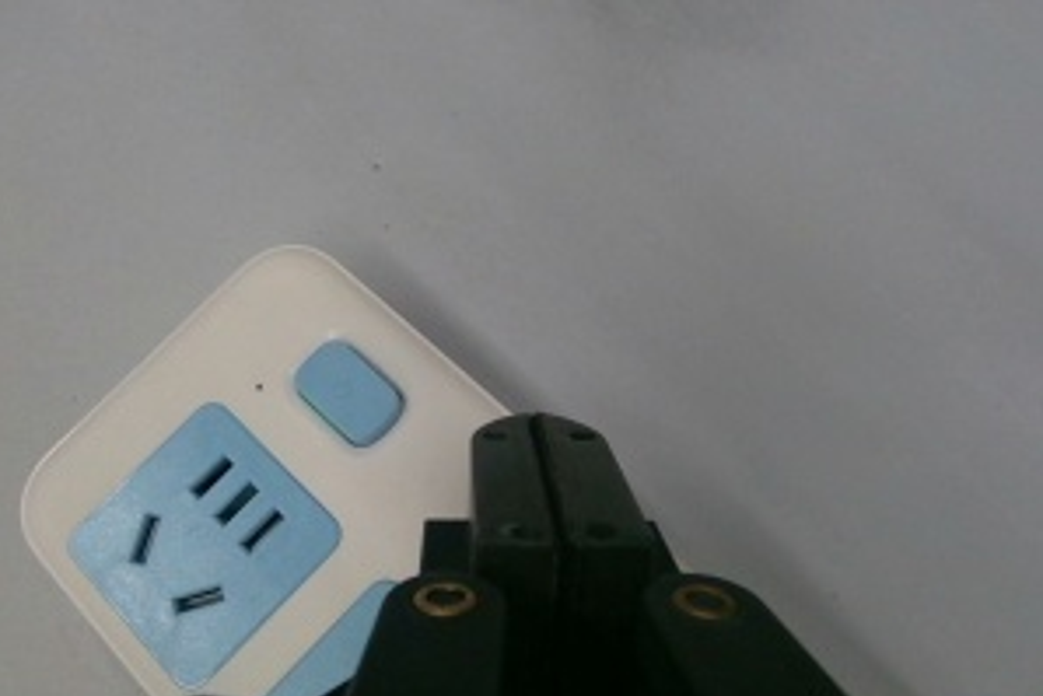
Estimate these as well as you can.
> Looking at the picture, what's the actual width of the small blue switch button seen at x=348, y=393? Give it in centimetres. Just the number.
1.2
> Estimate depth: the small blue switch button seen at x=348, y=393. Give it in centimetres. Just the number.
12.1
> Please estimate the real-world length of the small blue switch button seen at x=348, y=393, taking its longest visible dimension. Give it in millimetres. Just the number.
18
